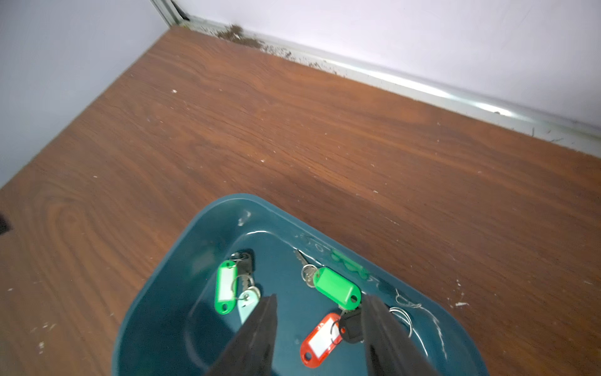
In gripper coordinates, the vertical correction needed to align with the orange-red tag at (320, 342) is 11.5 cm down.
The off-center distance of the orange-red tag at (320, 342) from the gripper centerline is 0.9 cm to the right.
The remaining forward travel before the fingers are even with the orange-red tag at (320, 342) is 5.1 cm.
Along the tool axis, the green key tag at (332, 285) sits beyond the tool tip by 8.4 cm.
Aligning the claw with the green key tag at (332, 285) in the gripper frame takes 2.2 cm to the right and 8.4 cm down.
